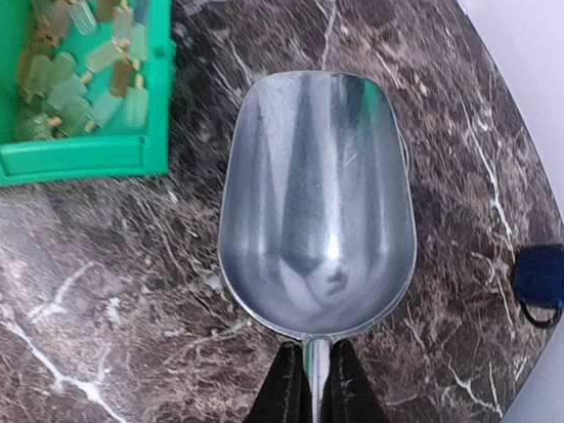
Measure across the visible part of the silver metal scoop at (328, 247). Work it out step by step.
Actual span: about 5.5 cm
Edge pixels: (219, 247), (415, 247)
Span in the image = 415 - 219 = 196 px
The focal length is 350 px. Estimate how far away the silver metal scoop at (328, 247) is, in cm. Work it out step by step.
Depth = focal length * actual span / span in the image = 350 * 5.5 / 196 = 9.8 cm
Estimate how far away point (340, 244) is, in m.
0.102
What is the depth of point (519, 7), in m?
0.390
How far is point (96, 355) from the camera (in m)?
0.197
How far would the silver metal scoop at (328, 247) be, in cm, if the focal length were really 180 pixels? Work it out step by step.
Depth = focal length * actual span / span in the image = 180 * 5.5 / 196 = 5.1 cm
